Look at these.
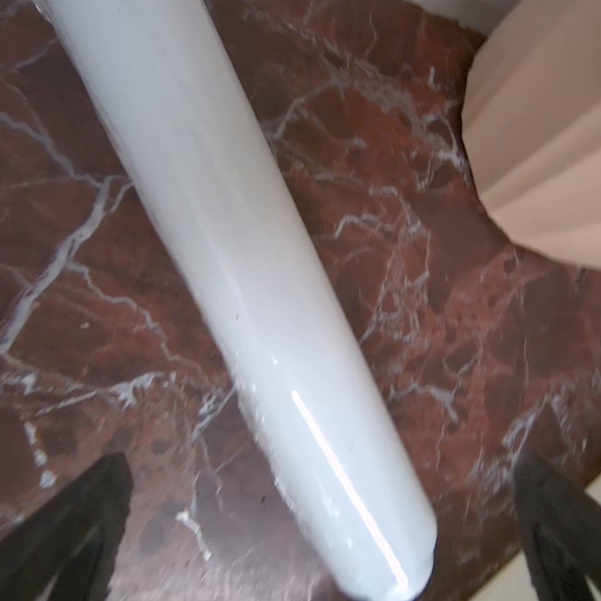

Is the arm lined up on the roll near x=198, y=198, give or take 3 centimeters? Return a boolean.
false

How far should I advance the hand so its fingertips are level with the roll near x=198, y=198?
about 7.6 centimeters

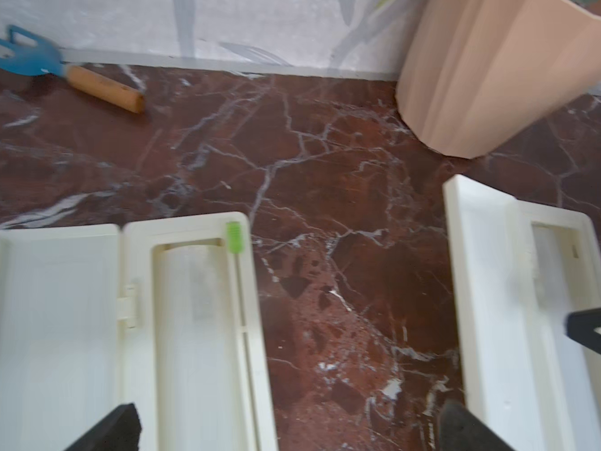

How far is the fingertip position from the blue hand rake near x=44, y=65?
about 42.2 centimeters

